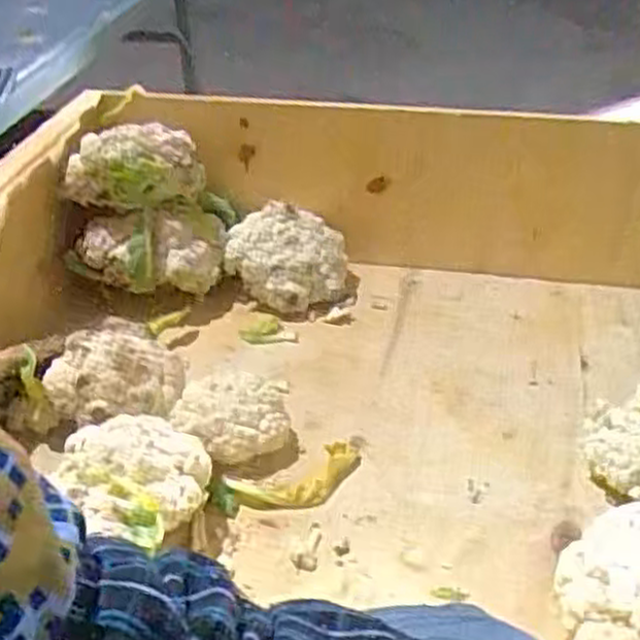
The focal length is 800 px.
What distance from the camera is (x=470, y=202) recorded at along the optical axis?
1.258 meters

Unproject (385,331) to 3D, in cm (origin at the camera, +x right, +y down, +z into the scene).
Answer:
(9.8, 1.7, 120.2)

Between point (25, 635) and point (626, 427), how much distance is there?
2.791 ft

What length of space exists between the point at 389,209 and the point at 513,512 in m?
0.543

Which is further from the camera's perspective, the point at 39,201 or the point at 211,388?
the point at 39,201

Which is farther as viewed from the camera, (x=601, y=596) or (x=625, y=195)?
(x=625, y=195)

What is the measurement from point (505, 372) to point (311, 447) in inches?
12.13

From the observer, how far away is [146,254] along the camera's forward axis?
1.155 meters

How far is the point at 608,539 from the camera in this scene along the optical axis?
0.768 m

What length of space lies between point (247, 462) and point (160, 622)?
68.7 centimetres

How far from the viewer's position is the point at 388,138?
117.6 centimetres

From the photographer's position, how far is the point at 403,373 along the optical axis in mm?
1116

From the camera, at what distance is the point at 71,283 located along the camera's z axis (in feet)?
3.910

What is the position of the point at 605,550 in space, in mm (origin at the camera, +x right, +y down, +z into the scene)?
(270, 219, 753)

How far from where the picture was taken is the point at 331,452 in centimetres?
97.8

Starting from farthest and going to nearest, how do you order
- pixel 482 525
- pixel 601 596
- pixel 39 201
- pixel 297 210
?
1. pixel 297 210
2. pixel 39 201
3. pixel 482 525
4. pixel 601 596

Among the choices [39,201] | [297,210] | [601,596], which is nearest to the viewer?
[601,596]

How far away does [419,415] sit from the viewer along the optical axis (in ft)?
3.451

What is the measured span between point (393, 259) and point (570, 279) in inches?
11.43

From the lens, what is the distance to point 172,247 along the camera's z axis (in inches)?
45.02

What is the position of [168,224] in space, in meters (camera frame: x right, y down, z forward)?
(-0.212, -0.134, 1.133)

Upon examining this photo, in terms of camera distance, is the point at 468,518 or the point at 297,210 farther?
the point at 297,210

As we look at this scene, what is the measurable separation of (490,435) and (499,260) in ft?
1.280
